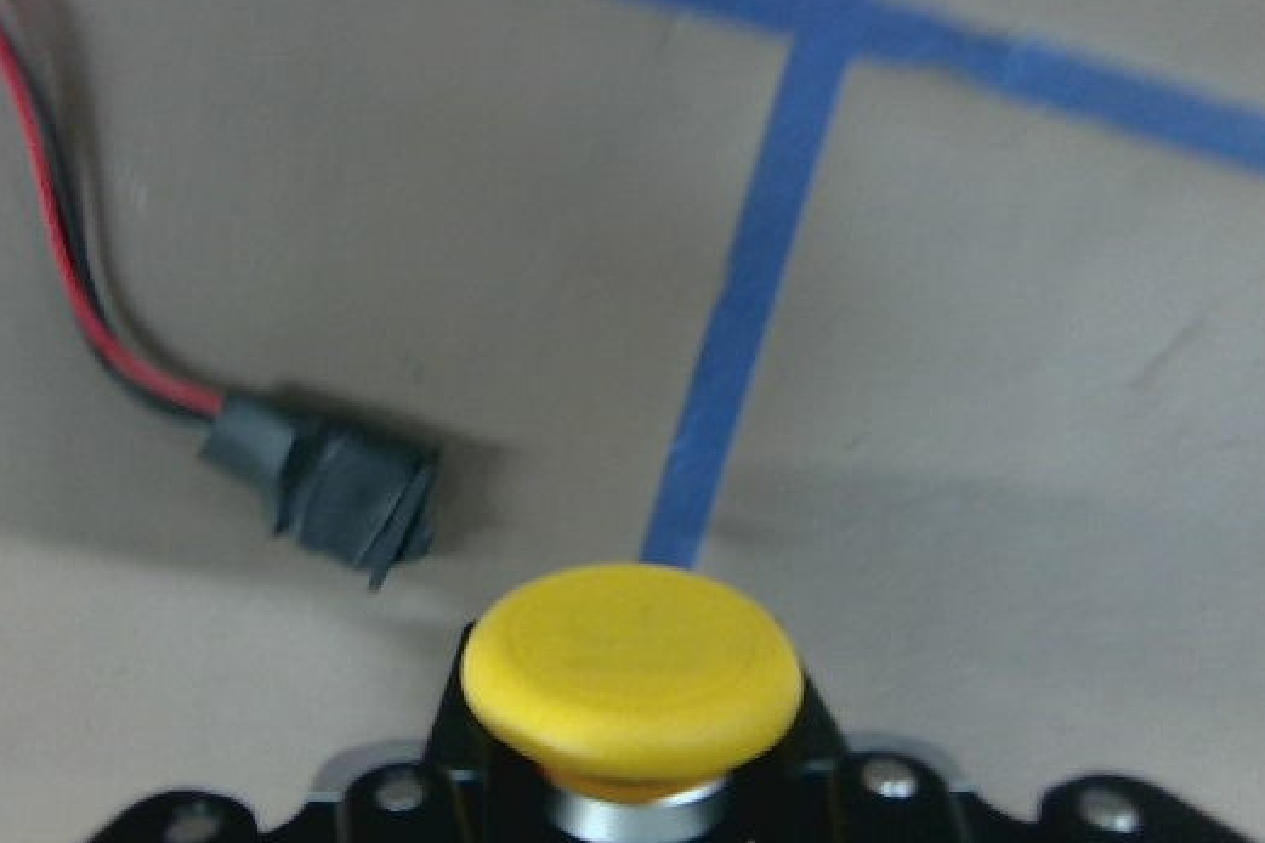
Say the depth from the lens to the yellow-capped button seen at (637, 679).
about 117 mm

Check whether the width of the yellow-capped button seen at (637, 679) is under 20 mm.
no

